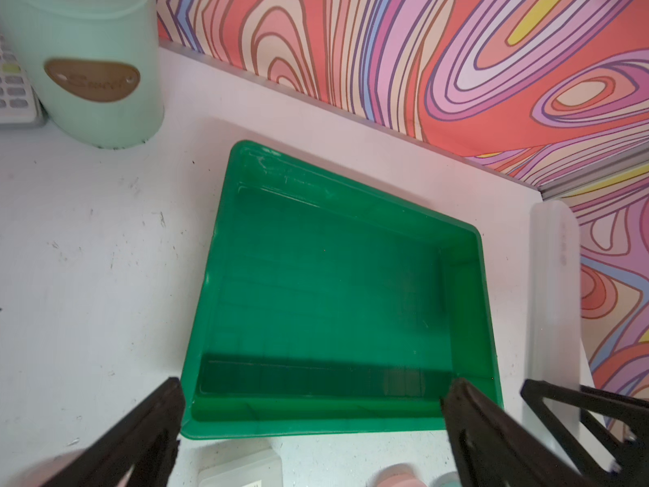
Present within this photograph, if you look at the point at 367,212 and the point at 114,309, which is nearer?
the point at 114,309

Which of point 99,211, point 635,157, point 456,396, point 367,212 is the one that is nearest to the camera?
point 456,396

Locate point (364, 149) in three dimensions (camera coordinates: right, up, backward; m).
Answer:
(0.064, 0.142, -0.441)

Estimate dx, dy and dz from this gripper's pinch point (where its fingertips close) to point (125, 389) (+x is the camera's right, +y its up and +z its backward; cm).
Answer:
(-16.6, -6.8, -13.1)

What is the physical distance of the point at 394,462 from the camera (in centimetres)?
32.4

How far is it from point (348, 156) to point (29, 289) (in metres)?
0.382

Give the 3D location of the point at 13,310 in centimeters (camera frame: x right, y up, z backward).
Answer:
(-24.7, -5.0, -20.6)

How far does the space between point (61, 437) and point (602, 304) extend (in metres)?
0.905

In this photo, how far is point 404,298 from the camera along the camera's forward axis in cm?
39.0

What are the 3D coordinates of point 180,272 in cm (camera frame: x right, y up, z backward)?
(-14.6, -2.7, -26.9)

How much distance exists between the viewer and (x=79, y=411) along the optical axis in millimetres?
210

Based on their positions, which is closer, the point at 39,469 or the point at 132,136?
the point at 39,469

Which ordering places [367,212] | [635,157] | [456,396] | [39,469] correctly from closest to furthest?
[456,396] → [39,469] → [367,212] → [635,157]

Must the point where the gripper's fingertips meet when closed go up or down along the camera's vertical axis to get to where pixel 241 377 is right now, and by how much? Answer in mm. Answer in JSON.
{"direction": "down", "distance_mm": 76}

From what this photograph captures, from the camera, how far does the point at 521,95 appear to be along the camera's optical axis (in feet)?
1.527

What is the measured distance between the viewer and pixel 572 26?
0.371 metres

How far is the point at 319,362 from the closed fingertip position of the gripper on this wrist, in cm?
22.7

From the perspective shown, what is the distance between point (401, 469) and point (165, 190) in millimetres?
400

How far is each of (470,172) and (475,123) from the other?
0.092 meters

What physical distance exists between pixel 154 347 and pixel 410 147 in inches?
18.73

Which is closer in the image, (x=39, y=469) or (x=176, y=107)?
(x=39, y=469)

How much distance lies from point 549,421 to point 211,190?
37.3cm

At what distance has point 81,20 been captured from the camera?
16.2 cm

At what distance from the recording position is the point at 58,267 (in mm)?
226

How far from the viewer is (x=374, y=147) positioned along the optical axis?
45.3cm

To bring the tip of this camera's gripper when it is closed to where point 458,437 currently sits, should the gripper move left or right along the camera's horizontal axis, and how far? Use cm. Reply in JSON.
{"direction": "right", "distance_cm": 4.6}

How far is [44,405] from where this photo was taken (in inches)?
7.94
